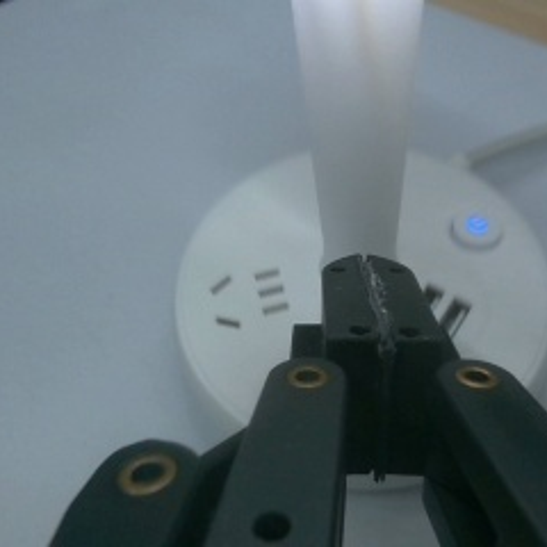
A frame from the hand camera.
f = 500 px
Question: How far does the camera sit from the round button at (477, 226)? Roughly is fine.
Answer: 16 cm.

